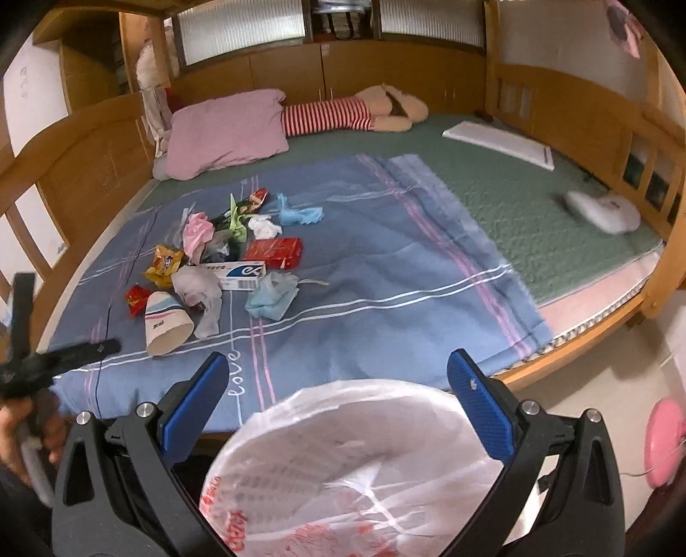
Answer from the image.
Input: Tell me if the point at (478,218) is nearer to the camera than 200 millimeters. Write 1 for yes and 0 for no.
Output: 0
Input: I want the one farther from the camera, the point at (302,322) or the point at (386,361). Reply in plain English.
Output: The point at (302,322), it's more distant.
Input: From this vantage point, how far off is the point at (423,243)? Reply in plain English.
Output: It's 444 millimeters away.
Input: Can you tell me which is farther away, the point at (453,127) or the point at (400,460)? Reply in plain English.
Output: The point at (453,127) is farther.
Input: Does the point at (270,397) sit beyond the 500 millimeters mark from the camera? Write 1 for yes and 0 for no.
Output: 0
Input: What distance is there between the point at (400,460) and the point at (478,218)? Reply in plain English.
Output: About 480 millimeters apart.
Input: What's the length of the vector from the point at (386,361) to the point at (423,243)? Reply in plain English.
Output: My estimate is 233 millimeters.
